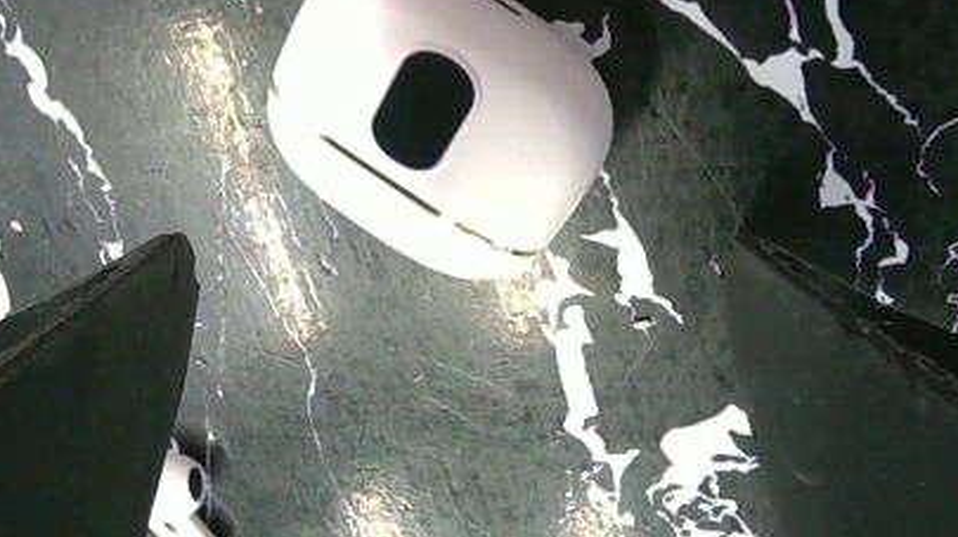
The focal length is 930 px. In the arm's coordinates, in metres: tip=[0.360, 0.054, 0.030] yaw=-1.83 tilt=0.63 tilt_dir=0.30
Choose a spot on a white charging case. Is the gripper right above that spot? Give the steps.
White charging case: pixel (434, 110)
Where the gripper would land: (450, 253)
Offset right in the image ≈ -0.001 m
Offset up in the image ≈ 0.026 m
Image right, in the arm's axes = (cos(yaw), sin(yaw)) = (cos(-1.83), sin(-1.83)) = (-0.256, -0.967)
Image up, in the arm's axes = (-sin(yaw), cos(yaw)) = (0.967, -0.256)
Move = offset right × image right + offset up × image up = -0.001 × (-0.256, -0.967) + 0.026 × (0.967, -0.256) = (0.025, -0.006) m
Target = tip + move = (0.360, 0.054) + (0.025, -0.006) = (0.385, 0.048) m
Length of the move = √(0.025² + (-0.006)²) = 0.026 m
Lined up (within 0.02 m)? 0.026 ≥ 0.02, so no
